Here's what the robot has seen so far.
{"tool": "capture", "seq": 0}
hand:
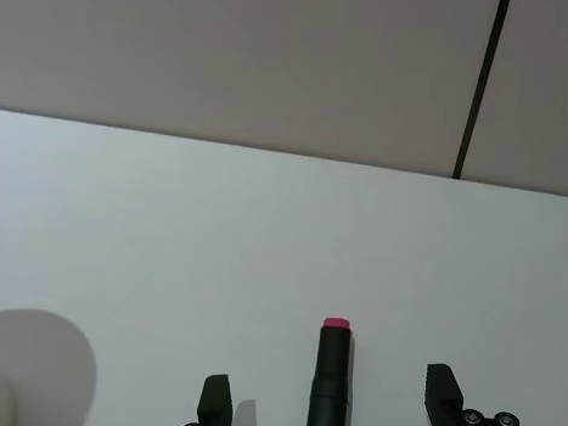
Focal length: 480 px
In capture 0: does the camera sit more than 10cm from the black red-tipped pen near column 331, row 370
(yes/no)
yes
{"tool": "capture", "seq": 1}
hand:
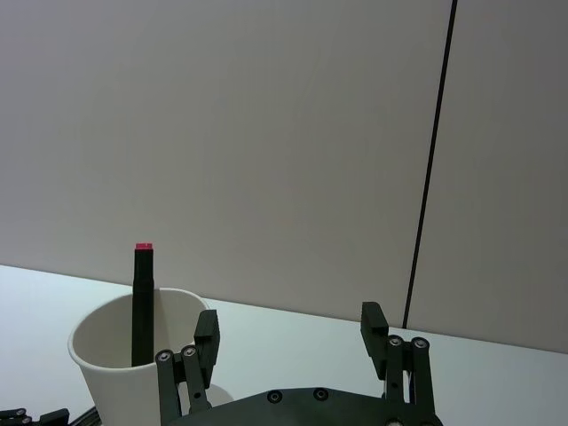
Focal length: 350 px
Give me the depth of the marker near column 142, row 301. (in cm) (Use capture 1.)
roughly 25.8cm
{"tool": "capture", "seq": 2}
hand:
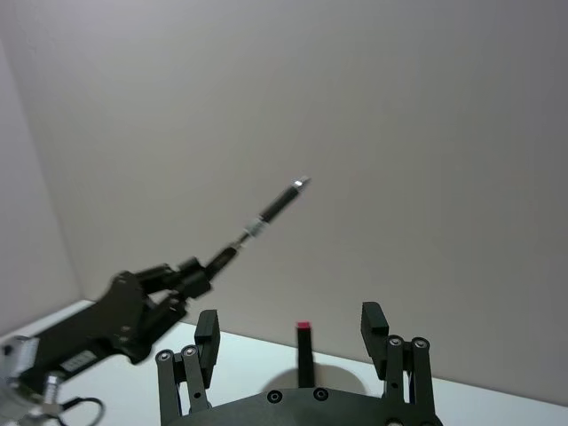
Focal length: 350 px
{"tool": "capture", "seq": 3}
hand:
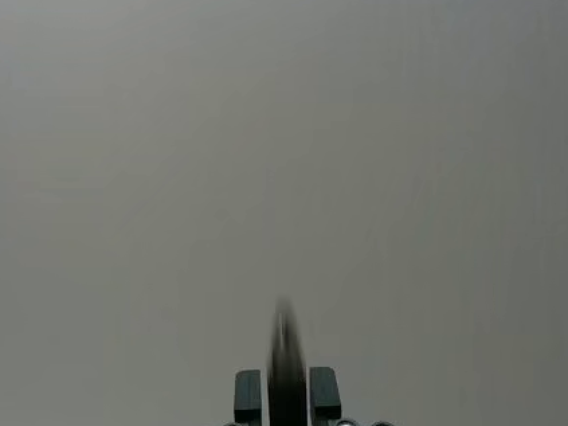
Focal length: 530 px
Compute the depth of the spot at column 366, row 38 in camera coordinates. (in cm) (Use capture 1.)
roughly 31.4cm
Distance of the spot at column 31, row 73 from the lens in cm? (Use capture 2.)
roughly 75.7cm
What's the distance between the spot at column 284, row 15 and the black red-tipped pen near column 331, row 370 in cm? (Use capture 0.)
roughly 17.1cm
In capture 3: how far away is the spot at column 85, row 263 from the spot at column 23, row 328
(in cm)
roughly 11.3cm
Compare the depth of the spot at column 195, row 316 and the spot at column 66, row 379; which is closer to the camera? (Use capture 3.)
the spot at column 195, row 316
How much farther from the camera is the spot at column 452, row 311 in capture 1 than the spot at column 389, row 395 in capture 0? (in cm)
17.8cm
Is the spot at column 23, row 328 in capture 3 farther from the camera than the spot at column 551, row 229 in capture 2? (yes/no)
yes
